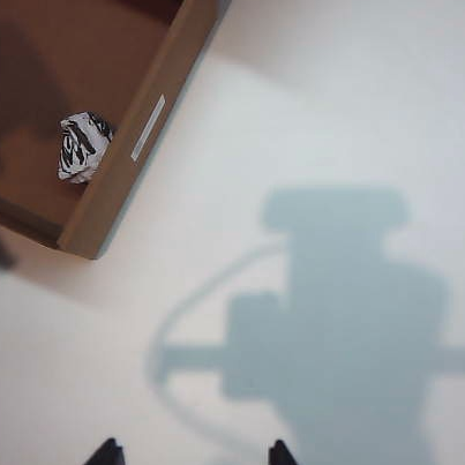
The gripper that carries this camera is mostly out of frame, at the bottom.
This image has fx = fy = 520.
How far ahead along the tool axis is the box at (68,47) from the TCP?
(1) 59.8 centimetres
(2) 31.0 centimetres
Answer: 2
How much lateral travel brings the tool tip in line with the box?
(1) right by 11.8 centimetres
(2) left by 11.8 centimetres
Answer: 2
Operator here: in the gripper camera, should I jog up or down to aim at the box?
(1) down
(2) up
Answer: 2
